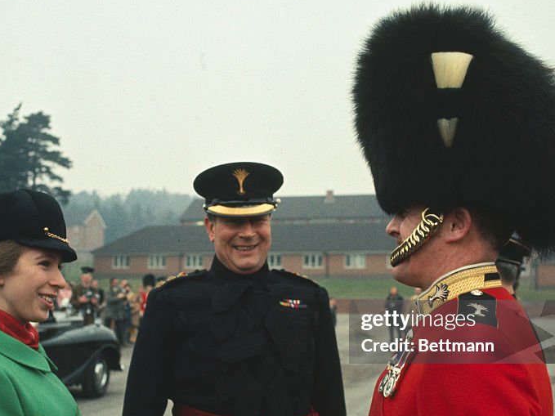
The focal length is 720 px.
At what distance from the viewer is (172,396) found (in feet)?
8.04

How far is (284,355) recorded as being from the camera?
244cm

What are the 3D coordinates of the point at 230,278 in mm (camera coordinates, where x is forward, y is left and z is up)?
(2570, 168, -254)

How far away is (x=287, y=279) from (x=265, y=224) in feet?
0.73

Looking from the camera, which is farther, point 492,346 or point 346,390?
point 346,390

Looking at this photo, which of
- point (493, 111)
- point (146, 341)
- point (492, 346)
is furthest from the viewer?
point (146, 341)

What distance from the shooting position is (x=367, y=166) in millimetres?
2417

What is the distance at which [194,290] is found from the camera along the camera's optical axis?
2.54 meters

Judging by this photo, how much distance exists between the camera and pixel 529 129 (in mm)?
2056

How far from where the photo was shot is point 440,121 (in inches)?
83.0

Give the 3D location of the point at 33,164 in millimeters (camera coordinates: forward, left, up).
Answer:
(2680, 914, 162)

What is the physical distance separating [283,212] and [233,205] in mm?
188

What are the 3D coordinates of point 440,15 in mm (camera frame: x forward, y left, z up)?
(2155, -485, 571)

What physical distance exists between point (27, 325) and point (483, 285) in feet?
4.12

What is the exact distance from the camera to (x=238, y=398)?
7.80ft

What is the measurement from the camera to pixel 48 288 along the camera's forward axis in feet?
6.70

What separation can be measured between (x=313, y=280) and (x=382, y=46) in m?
0.91

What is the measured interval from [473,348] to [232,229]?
1.15m

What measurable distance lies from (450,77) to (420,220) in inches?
17.0

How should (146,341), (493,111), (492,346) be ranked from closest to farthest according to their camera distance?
(492,346) → (493,111) → (146,341)

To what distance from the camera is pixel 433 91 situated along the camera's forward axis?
2106 mm

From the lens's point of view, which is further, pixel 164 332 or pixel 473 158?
pixel 164 332

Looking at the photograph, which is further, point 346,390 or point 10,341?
point 346,390
